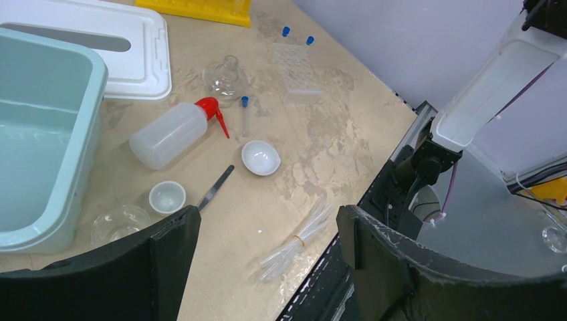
(1) Relative to the camera, what is the 3D location of the squeeze bottle? Give three values in centimeters along the axes x right, y down, z forward.
Solution: (-17.5, -2.7, 38.8)
(2) Give me the signed offset of the red nozzle from the camera along each of the axes x right, y down, z forward, in centimeters.
Solution: (-12.8, -9.5, 45.7)
